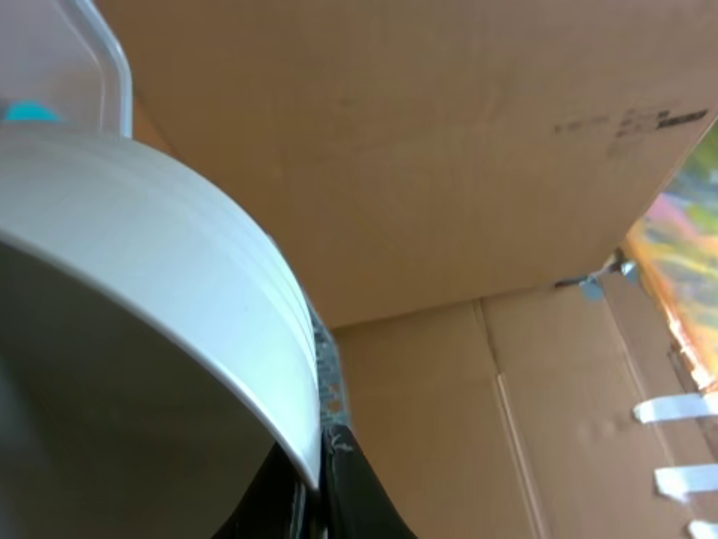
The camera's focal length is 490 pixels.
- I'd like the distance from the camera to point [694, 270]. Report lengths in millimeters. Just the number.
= 1401
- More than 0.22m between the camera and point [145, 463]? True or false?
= false
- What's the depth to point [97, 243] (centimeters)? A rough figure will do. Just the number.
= 6
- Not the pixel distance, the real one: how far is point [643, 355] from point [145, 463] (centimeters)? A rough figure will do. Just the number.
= 143
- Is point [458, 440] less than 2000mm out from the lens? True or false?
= true
